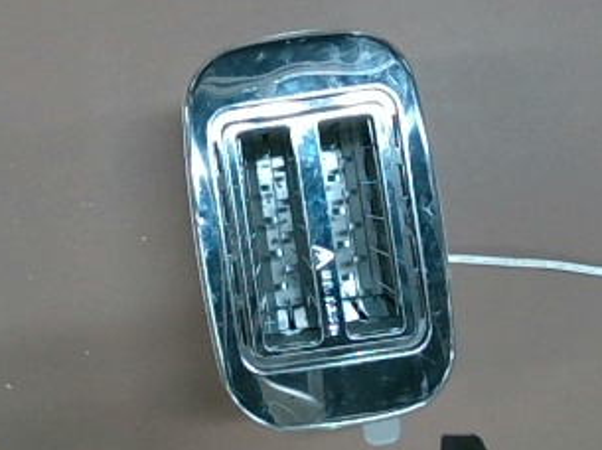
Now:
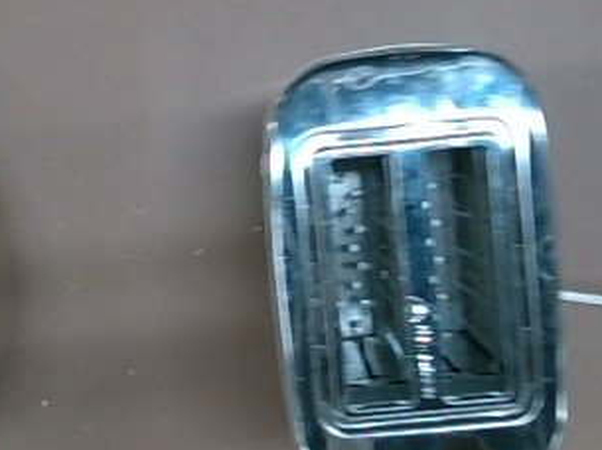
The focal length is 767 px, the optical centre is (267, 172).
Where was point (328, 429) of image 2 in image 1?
[248, 367]
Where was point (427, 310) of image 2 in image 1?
[329, 258]
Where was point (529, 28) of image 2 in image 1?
[429, 23]
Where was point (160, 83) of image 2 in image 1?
[102, 89]
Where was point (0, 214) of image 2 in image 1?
out of view
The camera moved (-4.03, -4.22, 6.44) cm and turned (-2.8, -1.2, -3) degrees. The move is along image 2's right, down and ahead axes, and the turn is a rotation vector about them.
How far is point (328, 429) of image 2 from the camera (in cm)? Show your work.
In image 1: (248, 367)
Lens distortion: small
With the camera's turn undone = (248, 367) rotated by (2.8, 1.2, 3) degrees = (255, 327)
Parallax in y = 327 − 429 = -102 px
Pixels from centre = 327 − 172 = 155 px
Depth = (focal length × move down − pixels from centre × move ahead) / parallax = (767 × (-4.22) − 155 × 6.44) / (-102) = (-3236.74 − 998.2) / (-102) = -4234.94 / (-102) = 41.5 cm
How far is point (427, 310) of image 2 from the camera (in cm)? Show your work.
In image 1: (329, 258)
Lens distortion: small
With the camera's turn undone = (329, 258) rotated by (2.8, 1.2, 3) degrees = (341, 224)
Parallax in x = 341 − 427 = -86 px
Pixels from centre = 341 − 267 = 74 px
Depth = (focal length × move right − pixels from centre × move ahead) / parallax = (767 × (-4.03) − 74 × 6.44) / (-86) = (-3091.01 − 476.56) / (-86) = -3567.57 / (-86) = 41.5 cm
